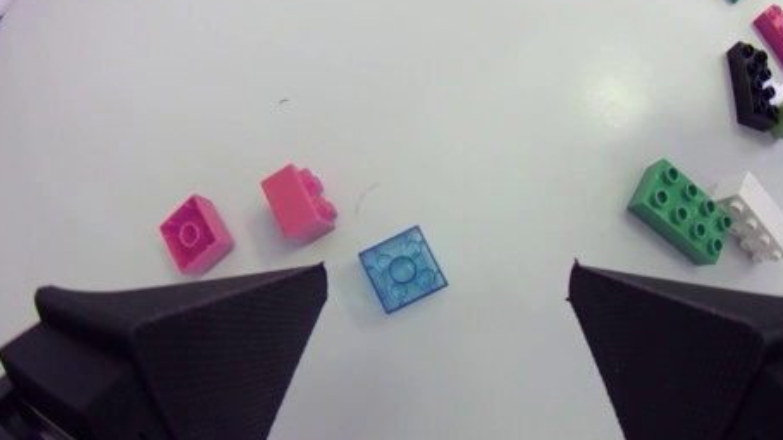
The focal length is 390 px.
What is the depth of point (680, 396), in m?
0.052
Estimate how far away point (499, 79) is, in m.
0.223
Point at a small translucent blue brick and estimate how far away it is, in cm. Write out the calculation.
Pixel: (400, 262)
Endpoints: (388, 239), (418, 299)
Apparent size = √((418 - 388)² + (299 - 239)²) = 67 px
Physical size ≈ 3.1 cm
Depth = focal length × physical size / apparent size = 390 × 3.1 / 67 = 18.0 cm
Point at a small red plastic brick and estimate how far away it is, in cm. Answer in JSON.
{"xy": [303, 212], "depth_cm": 16.9}
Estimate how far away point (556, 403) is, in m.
0.177
